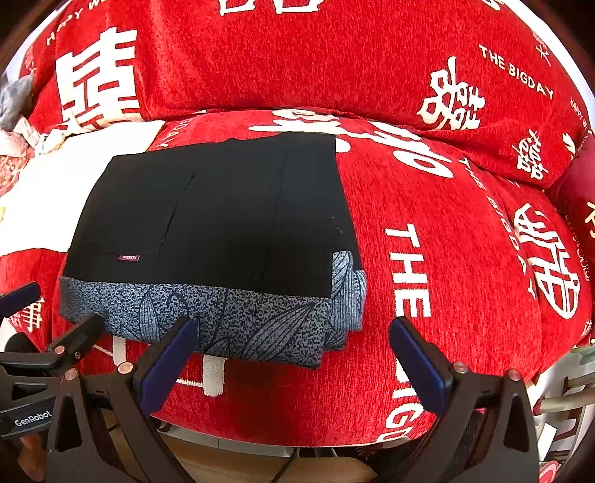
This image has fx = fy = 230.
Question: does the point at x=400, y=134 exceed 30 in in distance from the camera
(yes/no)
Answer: No

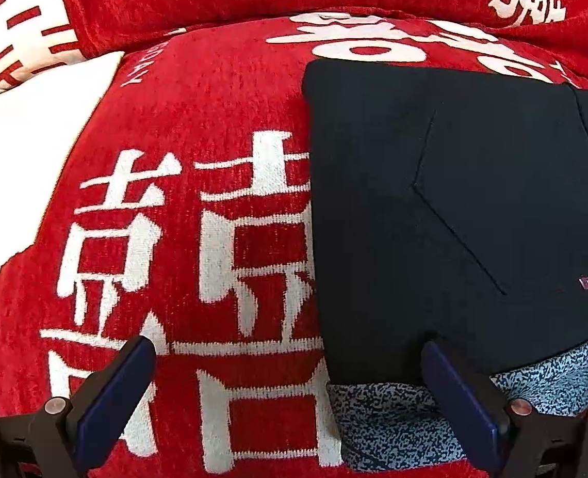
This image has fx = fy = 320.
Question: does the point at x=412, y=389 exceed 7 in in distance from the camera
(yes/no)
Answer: No

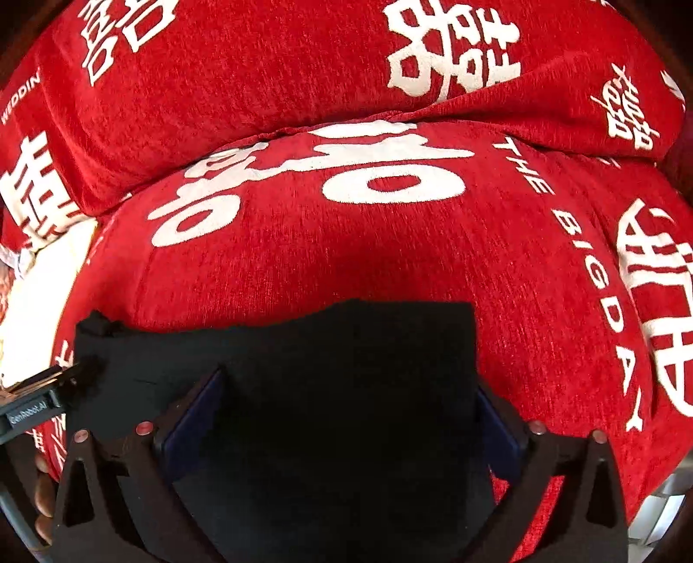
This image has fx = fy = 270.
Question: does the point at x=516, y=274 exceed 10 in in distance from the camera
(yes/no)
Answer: No

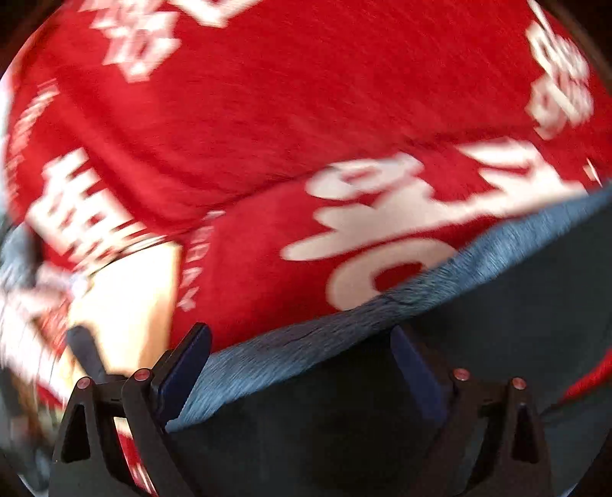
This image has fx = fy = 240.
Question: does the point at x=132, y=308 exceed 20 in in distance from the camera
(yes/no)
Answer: No

